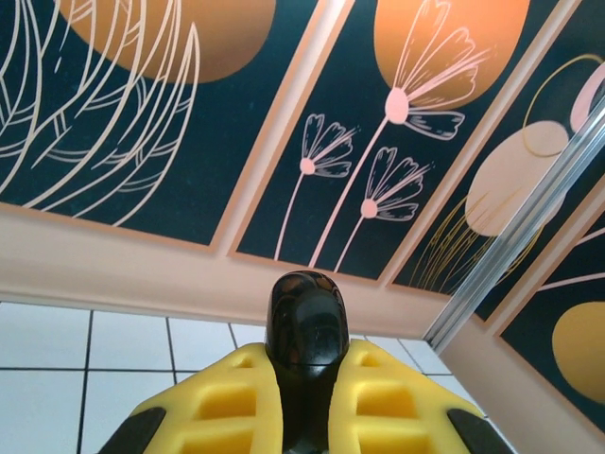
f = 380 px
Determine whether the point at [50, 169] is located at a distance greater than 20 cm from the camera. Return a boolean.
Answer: true
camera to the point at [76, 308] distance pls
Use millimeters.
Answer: 486 mm
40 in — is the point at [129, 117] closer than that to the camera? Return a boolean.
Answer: true
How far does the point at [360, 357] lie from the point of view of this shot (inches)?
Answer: 3.3 in
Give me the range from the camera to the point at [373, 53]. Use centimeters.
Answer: 49.5 cm
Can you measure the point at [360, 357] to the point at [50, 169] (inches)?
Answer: 18.4 in
